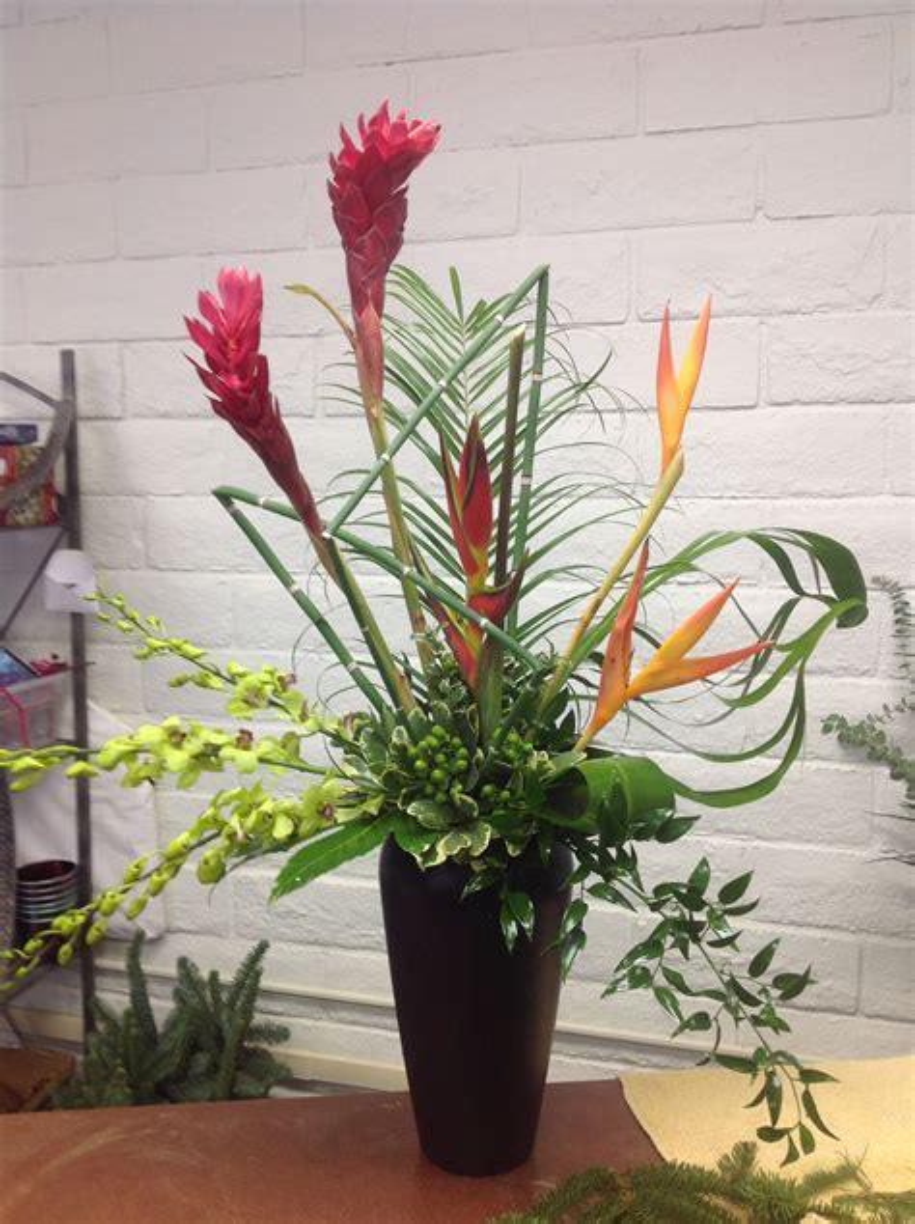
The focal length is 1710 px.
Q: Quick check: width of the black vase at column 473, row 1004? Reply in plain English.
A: The width of the black vase at column 473, row 1004 is 0.16m.
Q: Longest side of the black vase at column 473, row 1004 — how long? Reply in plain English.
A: From one end to the other, the black vase at column 473, row 1004 is roughly 0.31m.
